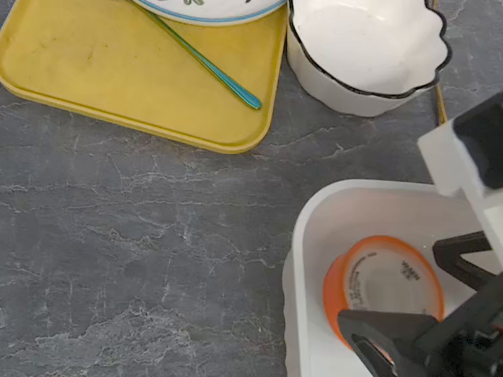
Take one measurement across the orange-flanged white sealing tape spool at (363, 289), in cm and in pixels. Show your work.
Actual size ≈ 7.2 cm
Edges: (323, 302), (431, 269)
Apparent size = √((431 − 323)² + (302 − 269)²) = 113 px
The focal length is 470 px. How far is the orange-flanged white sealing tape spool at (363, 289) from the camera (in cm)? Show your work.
Depth = focal length × actual size ÷ apparent size = 470 × 7.2 ÷ 113 = 29.9 cm
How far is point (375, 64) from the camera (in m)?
0.42
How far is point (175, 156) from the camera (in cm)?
36.3
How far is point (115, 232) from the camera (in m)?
0.33
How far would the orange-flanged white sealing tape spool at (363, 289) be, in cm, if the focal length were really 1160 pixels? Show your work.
Depth = focal length × actual size ÷ apparent size = 1160 × 7.2 ÷ 113 = 73.9 cm
